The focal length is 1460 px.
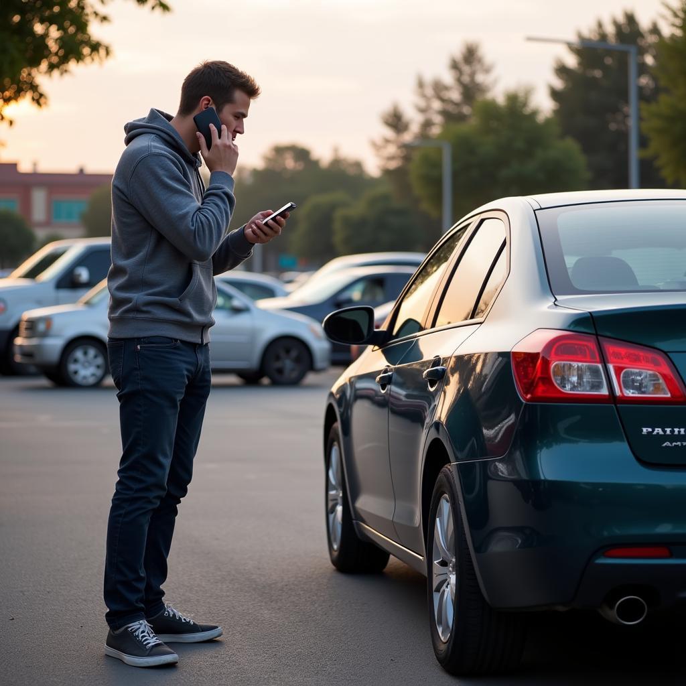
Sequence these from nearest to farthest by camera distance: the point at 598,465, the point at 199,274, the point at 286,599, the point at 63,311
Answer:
the point at 598,465 < the point at 199,274 < the point at 286,599 < the point at 63,311

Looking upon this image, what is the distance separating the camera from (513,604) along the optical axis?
4238mm

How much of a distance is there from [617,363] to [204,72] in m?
1.88

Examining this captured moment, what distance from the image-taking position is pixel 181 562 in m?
7.05

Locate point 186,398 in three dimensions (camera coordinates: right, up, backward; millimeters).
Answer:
(-559, -200, -5227)

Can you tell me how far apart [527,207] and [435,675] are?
160 cm

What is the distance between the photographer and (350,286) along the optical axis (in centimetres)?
2295

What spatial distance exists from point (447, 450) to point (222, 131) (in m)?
1.37

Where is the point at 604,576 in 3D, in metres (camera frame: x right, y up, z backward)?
(0.72, -0.64, -4.03)

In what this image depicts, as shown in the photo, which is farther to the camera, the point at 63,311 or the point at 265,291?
the point at 265,291

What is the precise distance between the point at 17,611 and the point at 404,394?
181 centimetres

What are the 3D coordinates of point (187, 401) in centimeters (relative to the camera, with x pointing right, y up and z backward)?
(-56, -21, -522)

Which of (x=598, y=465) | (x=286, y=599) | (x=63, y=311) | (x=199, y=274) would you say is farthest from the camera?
(x=63, y=311)

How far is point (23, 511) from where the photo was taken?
8.75 meters

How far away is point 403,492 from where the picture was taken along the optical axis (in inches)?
216

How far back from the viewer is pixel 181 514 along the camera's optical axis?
28.6 ft

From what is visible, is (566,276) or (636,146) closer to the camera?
(566,276)

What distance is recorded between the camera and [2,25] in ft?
68.3

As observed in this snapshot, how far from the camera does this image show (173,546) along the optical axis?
7.55m

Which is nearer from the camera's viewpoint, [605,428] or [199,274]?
[605,428]

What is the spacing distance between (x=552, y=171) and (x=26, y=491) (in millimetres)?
64548

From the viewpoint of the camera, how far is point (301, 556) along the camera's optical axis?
723cm

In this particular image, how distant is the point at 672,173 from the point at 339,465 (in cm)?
2572
